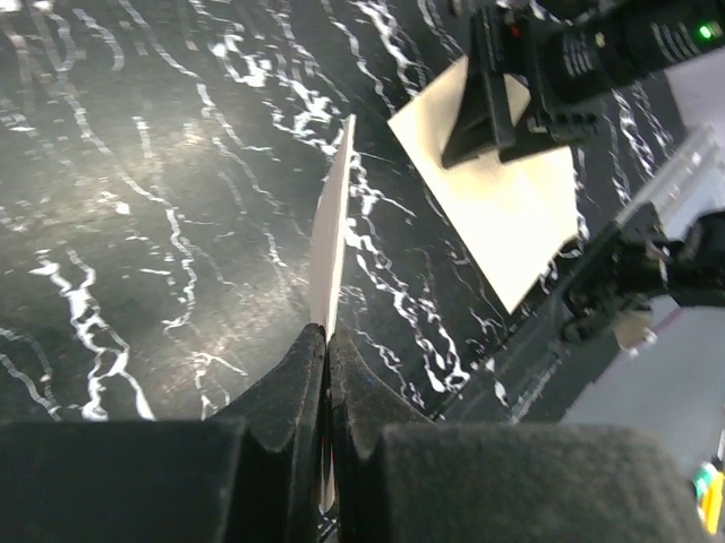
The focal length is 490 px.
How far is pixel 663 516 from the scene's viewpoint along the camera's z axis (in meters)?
0.031

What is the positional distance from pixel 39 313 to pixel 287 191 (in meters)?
0.182

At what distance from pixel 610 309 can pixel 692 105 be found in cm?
34.3

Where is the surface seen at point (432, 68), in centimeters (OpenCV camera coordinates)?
(6.2, -18.2, 44.3)

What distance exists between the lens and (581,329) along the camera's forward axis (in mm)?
545

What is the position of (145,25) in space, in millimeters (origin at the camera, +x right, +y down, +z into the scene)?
(-142, -161, 311)

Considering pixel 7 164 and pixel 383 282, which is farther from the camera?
pixel 383 282

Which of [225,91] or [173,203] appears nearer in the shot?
[173,203]

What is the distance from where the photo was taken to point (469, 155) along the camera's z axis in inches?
16.23

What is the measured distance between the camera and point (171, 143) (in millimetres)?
319

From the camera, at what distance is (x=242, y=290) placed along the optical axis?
1.128 feet

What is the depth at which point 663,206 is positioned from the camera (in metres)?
0.648

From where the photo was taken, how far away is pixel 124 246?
0.302 metres

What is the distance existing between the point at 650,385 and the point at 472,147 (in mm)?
427

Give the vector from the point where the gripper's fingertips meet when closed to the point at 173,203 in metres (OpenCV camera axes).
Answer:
(-0.114, -0.065, 0.170)

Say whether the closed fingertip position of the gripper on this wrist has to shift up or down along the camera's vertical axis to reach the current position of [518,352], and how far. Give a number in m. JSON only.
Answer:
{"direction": "down", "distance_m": 0.062}

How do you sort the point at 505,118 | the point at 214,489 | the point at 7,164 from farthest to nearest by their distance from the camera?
1. the point at 505,118
2. the point at 7,164
3. the point at 214,489

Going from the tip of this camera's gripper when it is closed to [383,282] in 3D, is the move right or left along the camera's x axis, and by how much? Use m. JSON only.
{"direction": "right", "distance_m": 0.028}

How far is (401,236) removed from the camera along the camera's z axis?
1.382ft

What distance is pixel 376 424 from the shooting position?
7.7 centimetres

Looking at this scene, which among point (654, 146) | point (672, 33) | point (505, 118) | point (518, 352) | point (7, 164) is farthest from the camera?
point (654, 146)

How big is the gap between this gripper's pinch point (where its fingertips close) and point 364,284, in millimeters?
252

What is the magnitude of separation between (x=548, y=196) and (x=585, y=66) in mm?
195

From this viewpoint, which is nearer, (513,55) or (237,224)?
(237,224)

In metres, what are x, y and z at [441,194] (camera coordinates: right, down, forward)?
(0.070, -0.070, 0.447)

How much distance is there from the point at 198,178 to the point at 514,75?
0.248 metres

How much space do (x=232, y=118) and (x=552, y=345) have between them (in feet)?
1.287
